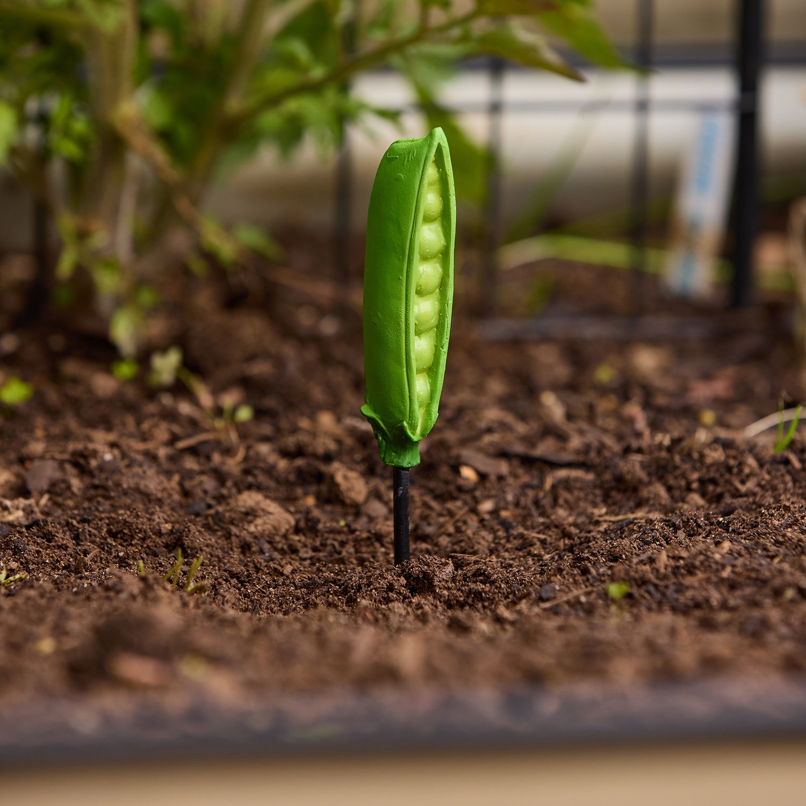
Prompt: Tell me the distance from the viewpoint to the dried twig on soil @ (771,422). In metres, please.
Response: 0.399 metres

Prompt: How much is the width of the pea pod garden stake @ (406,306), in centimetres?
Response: 1.9 centimetres

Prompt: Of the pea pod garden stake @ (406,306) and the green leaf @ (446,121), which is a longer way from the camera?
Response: the green leaf

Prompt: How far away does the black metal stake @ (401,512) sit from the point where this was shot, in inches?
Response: 12.5 inches

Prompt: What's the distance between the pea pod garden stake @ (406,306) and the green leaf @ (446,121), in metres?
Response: 0.146 metres

